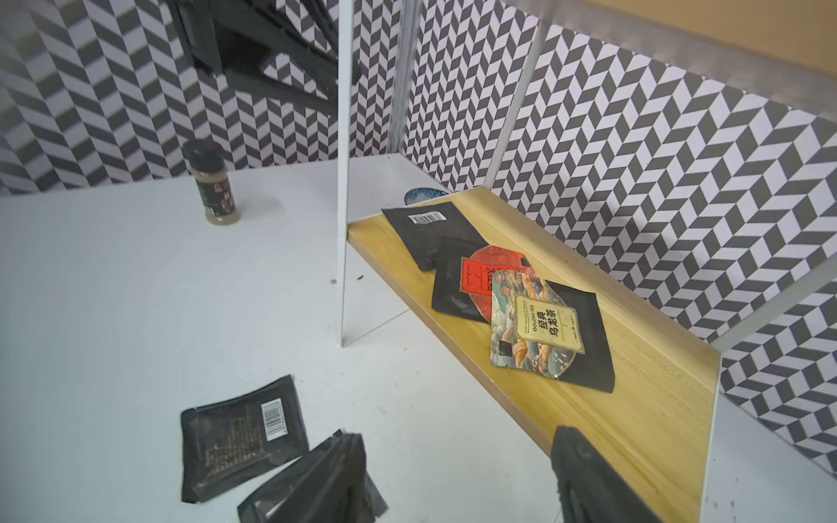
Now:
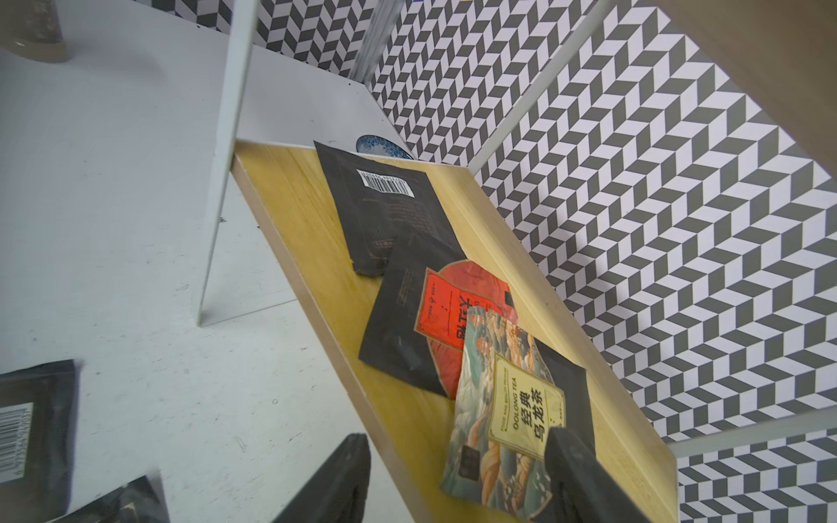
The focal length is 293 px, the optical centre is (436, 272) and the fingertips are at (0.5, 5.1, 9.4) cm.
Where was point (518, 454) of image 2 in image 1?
[539, 344]
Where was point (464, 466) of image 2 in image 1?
[501, 350]
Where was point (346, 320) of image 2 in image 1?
[421, 294]
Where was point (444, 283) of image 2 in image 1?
[474, 263]
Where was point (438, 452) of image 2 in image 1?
[486, 348]
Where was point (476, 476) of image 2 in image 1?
[510, 354]
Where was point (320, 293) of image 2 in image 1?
[405, 284]
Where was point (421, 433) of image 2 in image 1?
[474, 340]
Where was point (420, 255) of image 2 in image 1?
[455, 251]
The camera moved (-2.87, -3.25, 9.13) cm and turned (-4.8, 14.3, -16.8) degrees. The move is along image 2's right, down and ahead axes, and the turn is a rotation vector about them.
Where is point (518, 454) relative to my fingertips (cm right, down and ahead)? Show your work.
Match in image 1: (539, 344)
Lens distortion: small
Without the rotation = (539, 344) rotated by (4.8, -14.3, 16.8) degrees = (442, 331)
Parallax in y = 331 - 454 = -123 px
Pixels from centre = 331 - 272 = 59 px
Depth = (focal length * move down - pixels from centre * move ahead) / parallax = (293 * (-3.25) - 59 * 9.13) / (-123) = (-952.25 - 538.67) / (-123) = -1490.92 / (-123) = 12.1 cm
Right of the camera: about 3.3 cm
Down from the camera: about 7.0 cm
Offset = (right, down, depth) - fingertips = (3.3, 7.0, 12.1) - (0.5, 5.1, 9.4) = (2.8, 1.9, 2.7) cm
Between the fingers? no
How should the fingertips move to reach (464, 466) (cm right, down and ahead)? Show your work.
Match in image 1: (501, 350)
Lens distortion: small
Without the rotation = (501, 350) rotated by (4.8, -14.3, 16.8) degrees = (406, 328)
Parallax in y = 328 - 466 = -138 px
Pixels from centre = 328 - 272 = 56 px
Depth = (focal length * move down - pixels from centre * move ahead) / parallax = (293 * (-3.25) - 56 * 9.13) / (-138) = (-952.25 - 511.28) / (-138) = -1463.53 / (-138) = 10.6 cm
Right of the camera: about 1.0 cm
Down from the camera: about 6.6 cm
Offset = (right, down, depth) - fingertips = (1.0, 6.6, 10.6) - (0.5, 5.1, 9.4) = (0.5, 1.5, 1.2) cm
Between the fingers? no
